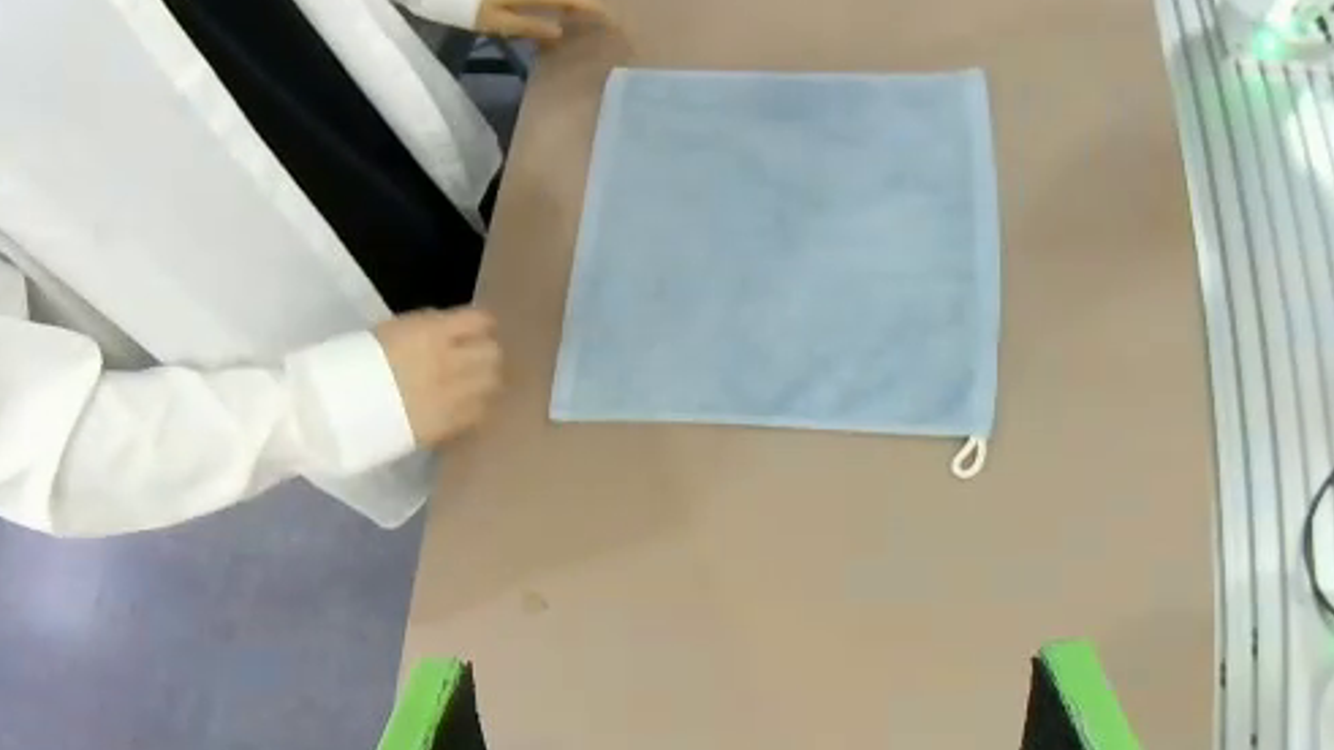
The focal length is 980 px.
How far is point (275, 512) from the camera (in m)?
1.766
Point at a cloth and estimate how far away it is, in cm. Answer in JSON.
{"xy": [791, 235], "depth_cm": 79.4}
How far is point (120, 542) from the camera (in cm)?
179.2
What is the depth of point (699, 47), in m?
0.881
